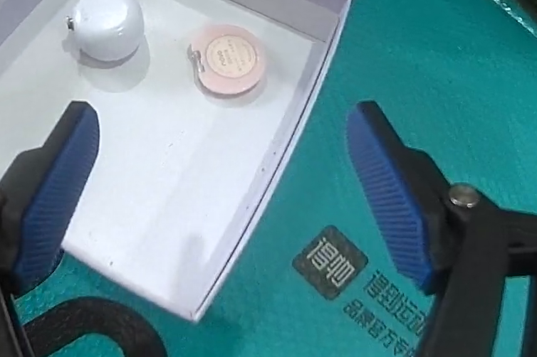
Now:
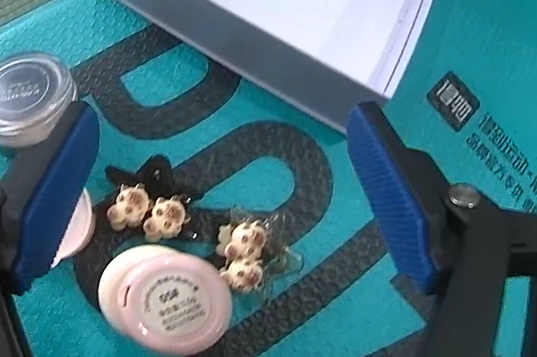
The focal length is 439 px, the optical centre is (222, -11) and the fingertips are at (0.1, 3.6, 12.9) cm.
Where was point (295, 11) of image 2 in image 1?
[129, 166]
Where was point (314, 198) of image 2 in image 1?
out of view
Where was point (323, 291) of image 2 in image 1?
out of view
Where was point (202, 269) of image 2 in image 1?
out of view
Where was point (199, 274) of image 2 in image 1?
out of view
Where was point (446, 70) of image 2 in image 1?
[323, 223]
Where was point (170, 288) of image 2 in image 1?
out of view
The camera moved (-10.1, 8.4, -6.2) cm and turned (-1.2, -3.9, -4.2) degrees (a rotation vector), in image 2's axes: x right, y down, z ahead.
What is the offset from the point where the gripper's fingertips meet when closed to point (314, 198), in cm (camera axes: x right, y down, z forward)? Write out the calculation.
Same point in image 1: out of view, so can't triangulate
Depth ≈ 23.9 cm
Right of the camera ≈ 5.5 cm
Down from the camera ≈ 12.6 cm
Offset = (right, down, depth) - fingertips = (5.5, 12.6, 23.9) - (0.1, 3.6, 12.9) = (5.4, 9.0, 11.0) cm
Between the fingers? no
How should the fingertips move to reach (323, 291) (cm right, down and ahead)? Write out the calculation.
Same point in image 1: out of view, so can't triangulate
Depth ≈ 20.3 cm
Right of the camera ≈ 5.8 cm
Down from the camera ≈ 17.4 cm
Offset = (right, down, depth) - fingertips = (5.8, 17.4, 20.3) - (0.1, 3.6, 12.9) = (5.7, 13.8, 7.4) cm
Between the fingers? no
